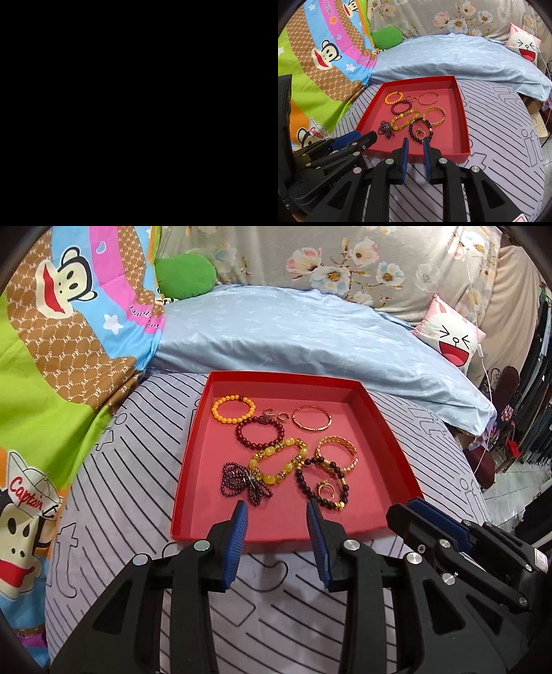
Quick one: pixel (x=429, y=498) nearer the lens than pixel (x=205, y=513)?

No.

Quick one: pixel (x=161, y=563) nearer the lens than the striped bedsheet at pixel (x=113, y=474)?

Yes.

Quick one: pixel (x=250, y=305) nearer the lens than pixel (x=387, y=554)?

No.

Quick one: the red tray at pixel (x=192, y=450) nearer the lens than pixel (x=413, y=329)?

Yes.

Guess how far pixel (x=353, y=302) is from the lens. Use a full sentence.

Pixel (x=353, y=302) is at a depth of 945 mm.

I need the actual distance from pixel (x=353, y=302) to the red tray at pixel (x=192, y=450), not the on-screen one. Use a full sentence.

The estimated distance from the red tray at pixel (x=192, y=450) to pixel (x=353, y=302) is 1243 mm.

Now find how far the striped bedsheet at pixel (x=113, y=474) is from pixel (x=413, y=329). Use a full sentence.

The estimated distance from the striped bedsheet at pixel (x=113, y=474) to pixel (x=413, y=329) is 1351 mm.

